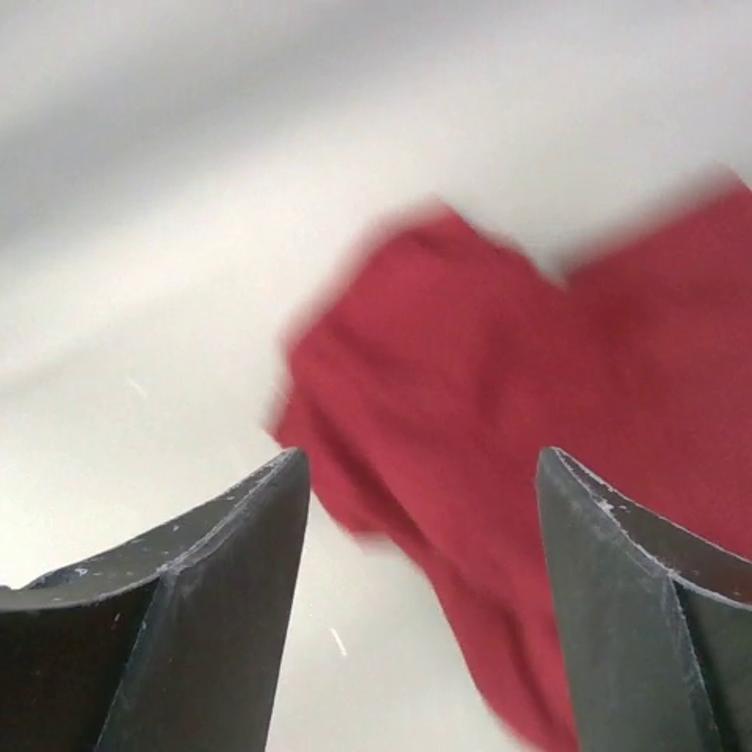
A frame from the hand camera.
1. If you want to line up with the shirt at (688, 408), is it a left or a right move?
Right
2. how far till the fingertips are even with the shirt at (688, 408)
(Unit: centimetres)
11 centimetres
